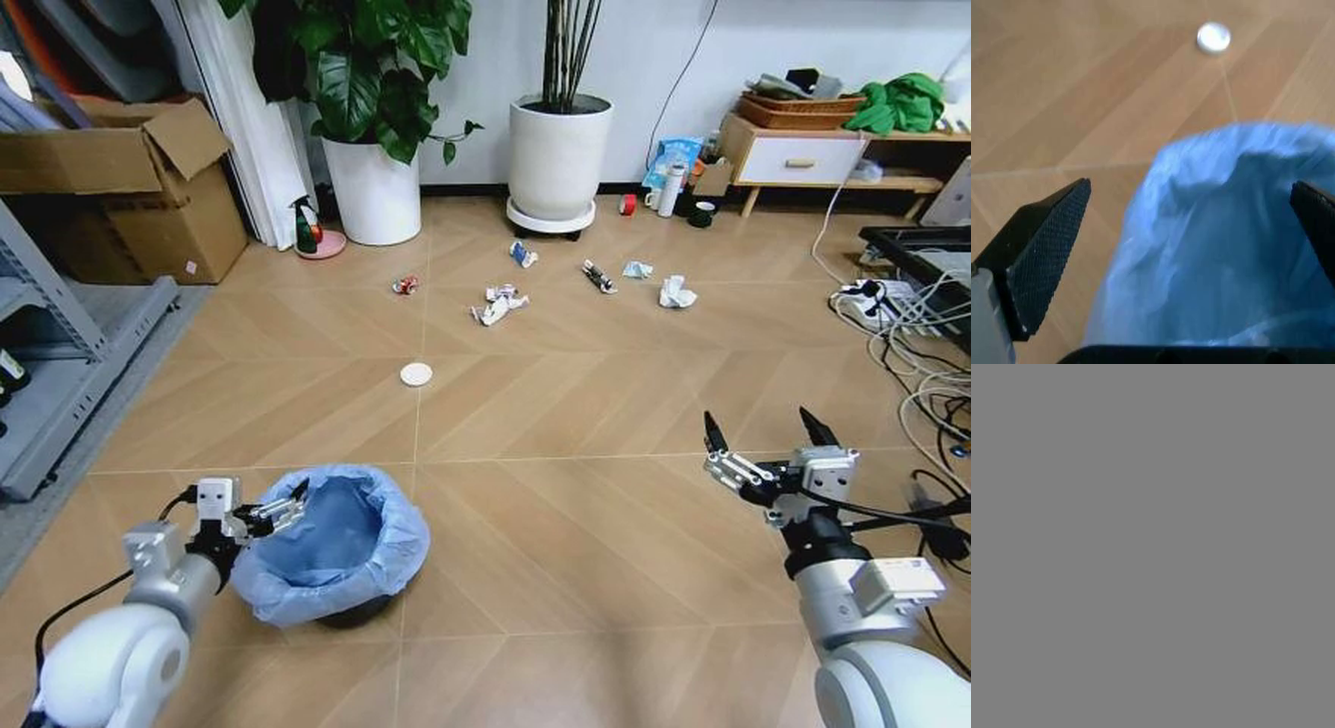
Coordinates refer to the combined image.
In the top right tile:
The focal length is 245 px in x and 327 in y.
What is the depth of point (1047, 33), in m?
0.744
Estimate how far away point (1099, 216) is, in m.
0.473
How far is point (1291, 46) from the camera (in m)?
0.741
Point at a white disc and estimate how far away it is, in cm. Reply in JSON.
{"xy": [1213, 36], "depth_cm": 74.2}
